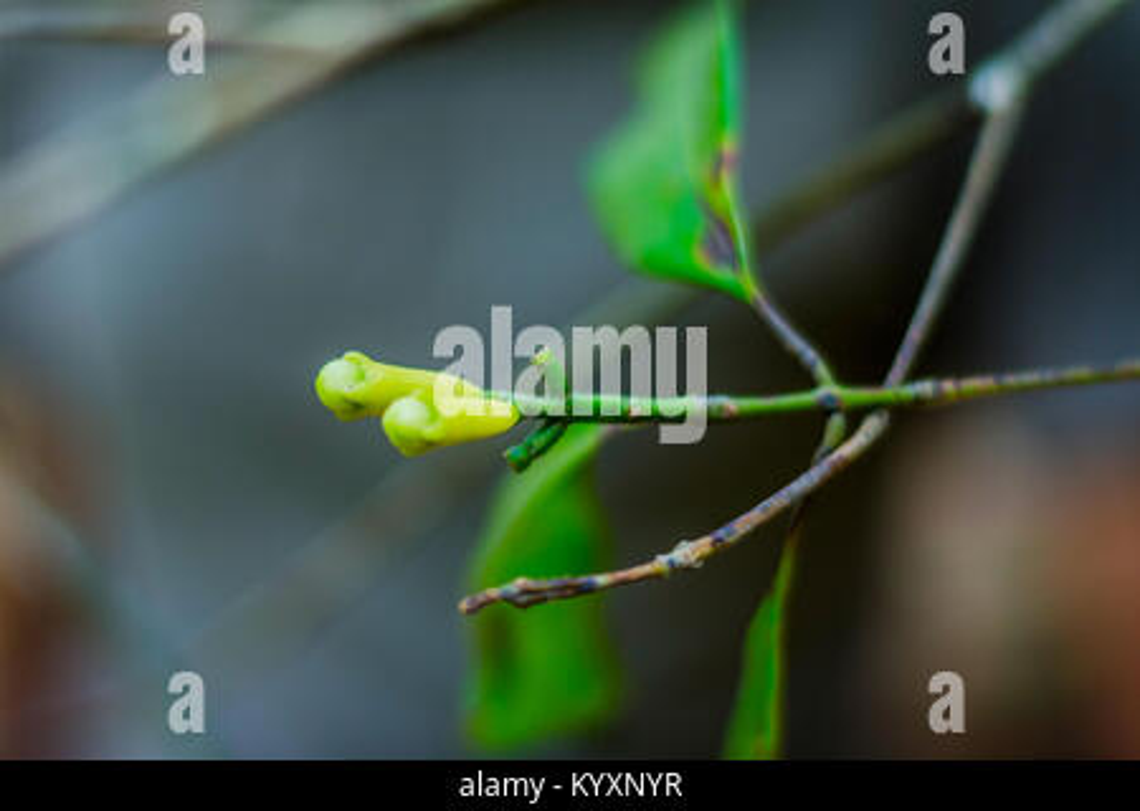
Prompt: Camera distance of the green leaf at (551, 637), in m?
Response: 0.168

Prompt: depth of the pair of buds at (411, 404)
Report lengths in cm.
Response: 12.3

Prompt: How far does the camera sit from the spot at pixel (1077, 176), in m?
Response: 0.237

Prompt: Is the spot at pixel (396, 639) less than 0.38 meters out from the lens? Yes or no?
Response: yes

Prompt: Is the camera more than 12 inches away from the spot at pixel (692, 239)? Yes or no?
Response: no

